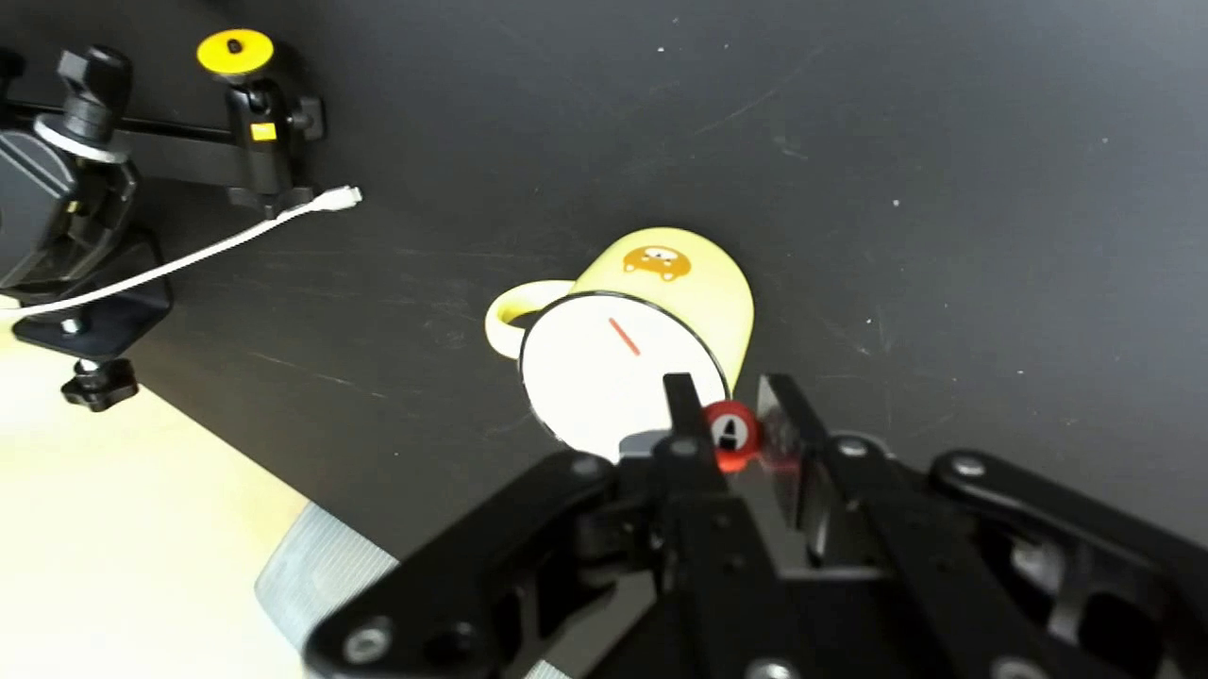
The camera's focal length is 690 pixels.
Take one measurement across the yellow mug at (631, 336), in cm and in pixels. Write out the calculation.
Physical size ≈ 11.5 cm
Edges: (527, 394), (743, 275)
Apparent size = √((743 - 527)² + (394 - 275)²) = 247 px
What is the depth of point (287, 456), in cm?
57.1
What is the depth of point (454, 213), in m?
0.384
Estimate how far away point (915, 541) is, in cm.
9.4
